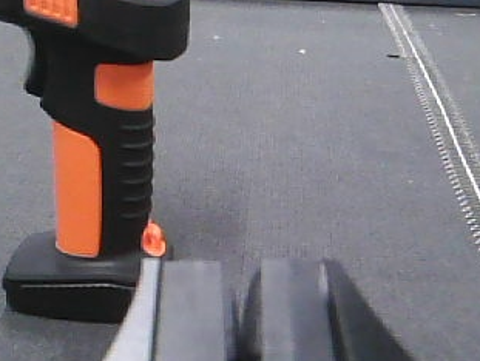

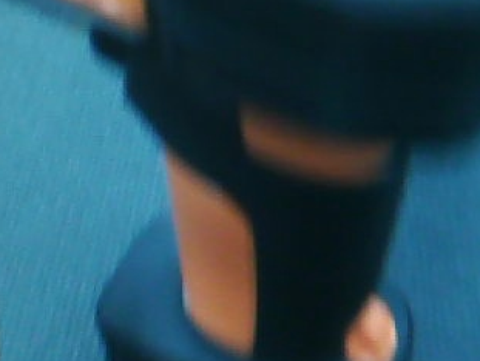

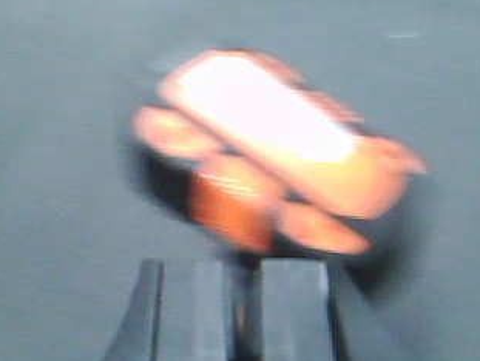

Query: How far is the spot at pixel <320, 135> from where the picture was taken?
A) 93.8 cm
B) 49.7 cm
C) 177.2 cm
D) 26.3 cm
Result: D) 26.3 cm
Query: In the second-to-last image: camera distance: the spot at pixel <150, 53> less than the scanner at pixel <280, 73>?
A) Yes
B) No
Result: B) No
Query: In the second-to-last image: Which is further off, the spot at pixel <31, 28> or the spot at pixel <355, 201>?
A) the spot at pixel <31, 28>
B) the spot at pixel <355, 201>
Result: A) the spot at pixel <31, 28>
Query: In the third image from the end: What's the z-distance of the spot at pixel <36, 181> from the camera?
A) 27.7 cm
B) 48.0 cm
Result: B) 48.0 cm
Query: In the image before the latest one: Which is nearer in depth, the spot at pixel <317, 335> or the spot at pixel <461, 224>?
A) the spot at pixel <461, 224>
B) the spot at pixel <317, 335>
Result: B) the spot at pixel <317, 335>
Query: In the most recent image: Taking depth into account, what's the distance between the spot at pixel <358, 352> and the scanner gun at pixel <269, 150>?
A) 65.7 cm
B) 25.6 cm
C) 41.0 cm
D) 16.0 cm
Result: D) 16.0 cm
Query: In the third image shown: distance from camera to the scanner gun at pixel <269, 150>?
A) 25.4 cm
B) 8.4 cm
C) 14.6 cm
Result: A) 25.4 cm
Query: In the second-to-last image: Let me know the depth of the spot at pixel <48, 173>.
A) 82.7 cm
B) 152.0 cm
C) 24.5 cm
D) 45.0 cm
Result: C) 24.5 cm
